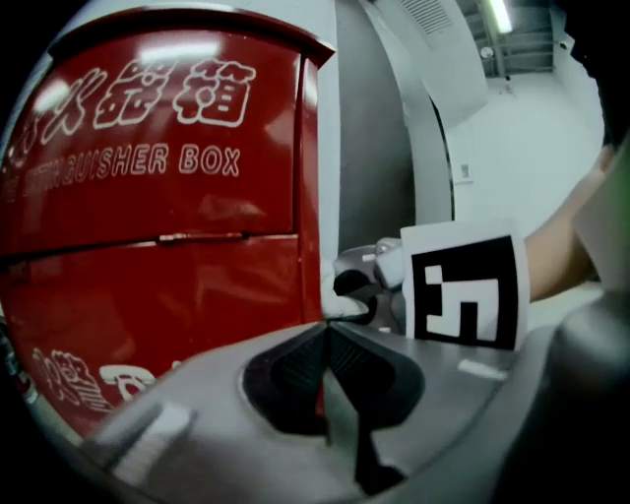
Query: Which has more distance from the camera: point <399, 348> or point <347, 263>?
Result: point <347, 263>
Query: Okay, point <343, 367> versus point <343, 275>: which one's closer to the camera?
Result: point <343, 367>
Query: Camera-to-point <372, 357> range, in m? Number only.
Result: 0.063
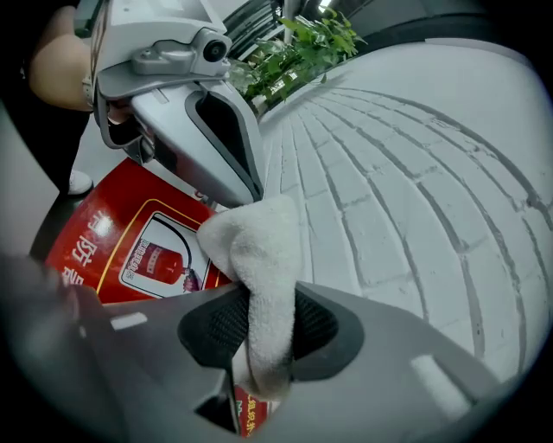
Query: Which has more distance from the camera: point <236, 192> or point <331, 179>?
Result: point <331, 179>
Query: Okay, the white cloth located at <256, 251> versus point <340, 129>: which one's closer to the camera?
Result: white cloth located at <256, 251>
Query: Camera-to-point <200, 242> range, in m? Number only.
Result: 0.095
